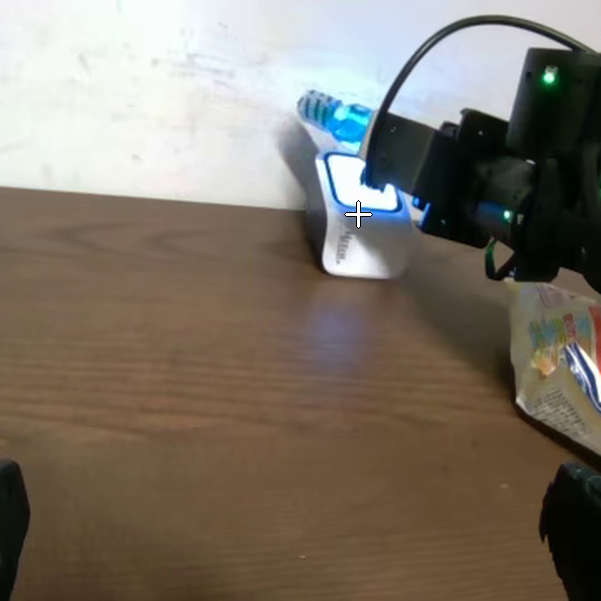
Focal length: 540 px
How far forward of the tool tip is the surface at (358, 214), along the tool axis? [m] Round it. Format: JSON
{"result_m": 0.41}
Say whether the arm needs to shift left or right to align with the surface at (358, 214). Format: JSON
{"result": "right"}
